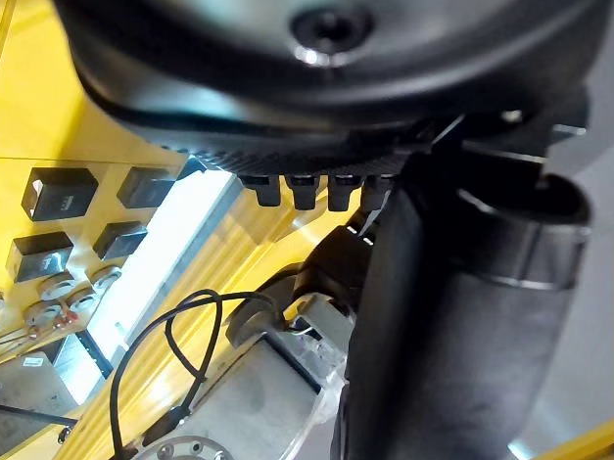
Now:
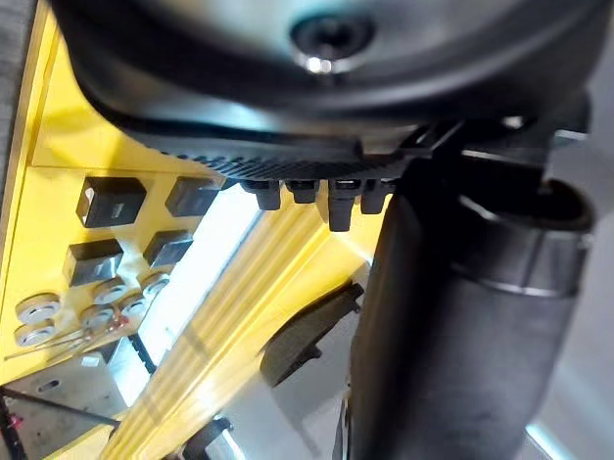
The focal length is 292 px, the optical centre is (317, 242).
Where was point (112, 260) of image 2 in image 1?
[60, 254]
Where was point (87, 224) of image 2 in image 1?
[35, 217]
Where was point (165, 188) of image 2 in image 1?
[118, 179]
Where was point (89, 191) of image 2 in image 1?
[37, 183]
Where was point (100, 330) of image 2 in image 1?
[47, 327]
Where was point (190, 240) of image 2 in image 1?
[144, 232]
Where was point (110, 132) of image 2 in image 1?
[61, 120]
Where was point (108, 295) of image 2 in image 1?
[55, 290]
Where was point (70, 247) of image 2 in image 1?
[15, 241]
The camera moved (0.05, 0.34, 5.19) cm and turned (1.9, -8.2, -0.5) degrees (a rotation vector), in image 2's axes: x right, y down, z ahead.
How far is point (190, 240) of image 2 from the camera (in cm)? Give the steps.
Match in image 1: (144, 232)
Lens distortion: small
Corrected for the turn = (144, 232) rotated by (-1.9, 8.2, 0.5) degrees = (197, 241)
Shift in x = 197 - 190 = 7 px, too small to triangulate
Depth by eye ≈ 97.9 cm
